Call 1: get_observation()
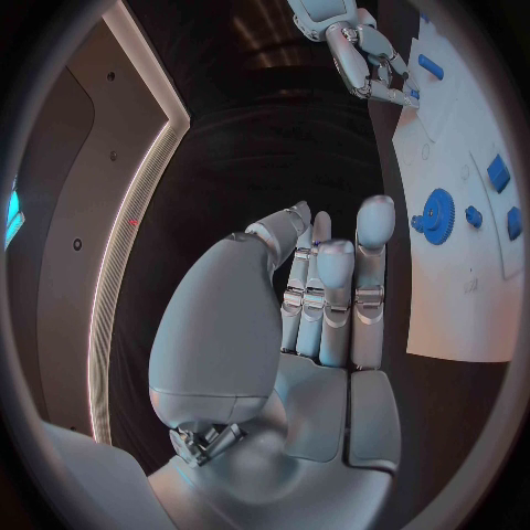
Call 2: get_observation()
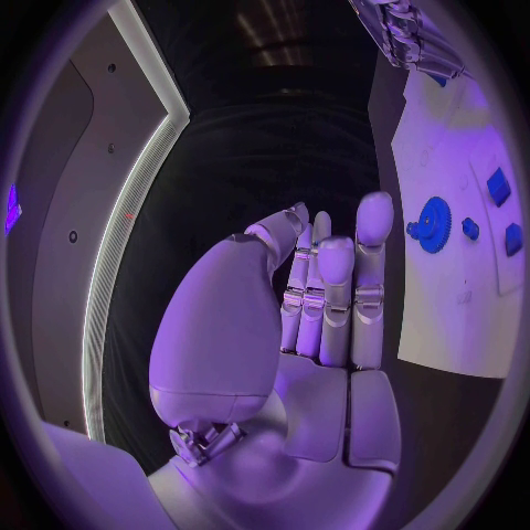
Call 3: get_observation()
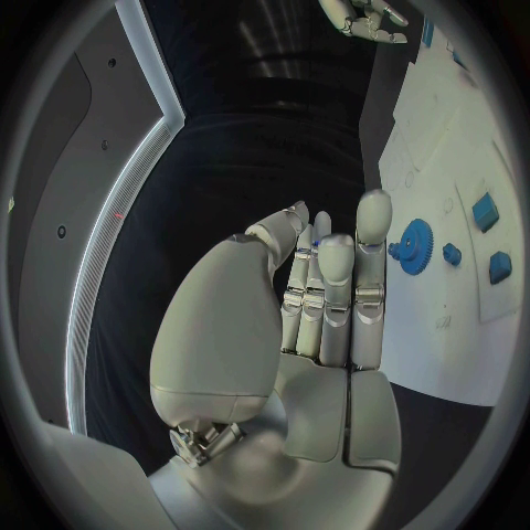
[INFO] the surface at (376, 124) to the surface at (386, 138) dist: 9.2 cm.
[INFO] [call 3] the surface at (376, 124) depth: 28.8 cm.
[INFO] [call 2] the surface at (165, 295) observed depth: 74.7 cm.
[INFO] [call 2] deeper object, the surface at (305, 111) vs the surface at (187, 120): The surface at (187, 120).
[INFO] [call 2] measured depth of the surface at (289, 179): 74.6 cm.
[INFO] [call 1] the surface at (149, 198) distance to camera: 106.4 cm.
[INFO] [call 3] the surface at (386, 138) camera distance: 24.6 cm.
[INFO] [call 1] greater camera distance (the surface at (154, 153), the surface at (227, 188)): The surface at (154, 153).
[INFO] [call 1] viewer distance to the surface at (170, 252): 84.2 cm.
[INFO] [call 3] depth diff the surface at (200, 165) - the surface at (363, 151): 56.2 cm.
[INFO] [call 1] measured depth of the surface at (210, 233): 79.1 cm.
